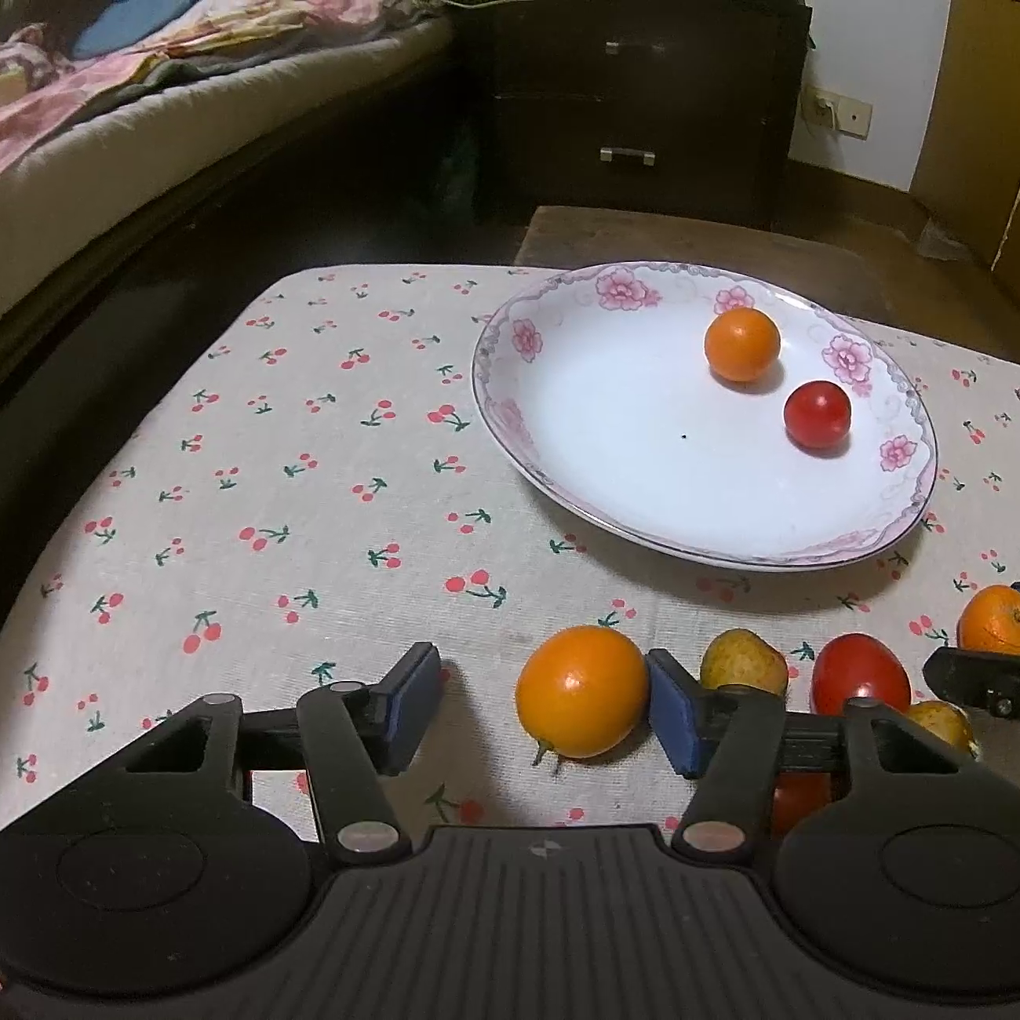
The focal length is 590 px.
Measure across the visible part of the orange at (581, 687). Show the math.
True span ≈ 3.4 cm
Edge pixels: (580, 625), (584, 759)
Span in pixels = √((584 - 580)² + (759 - 625)²) = 134 px
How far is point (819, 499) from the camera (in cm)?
20.5
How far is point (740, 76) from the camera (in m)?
0.693
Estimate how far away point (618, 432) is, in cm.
22.4
